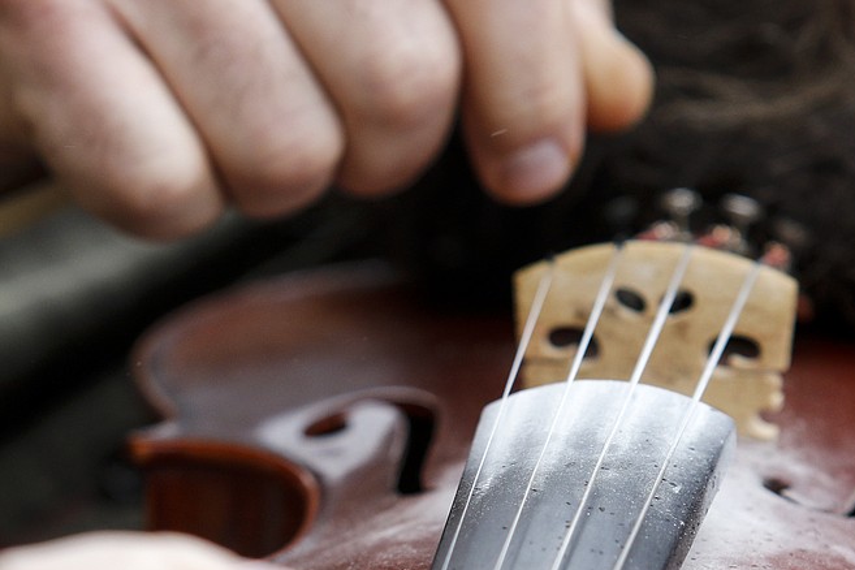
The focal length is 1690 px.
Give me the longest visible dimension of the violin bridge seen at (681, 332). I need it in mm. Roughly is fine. Based on the photo, the length of the violin bridge seen at (681, 332) is estimated at 41 mm.
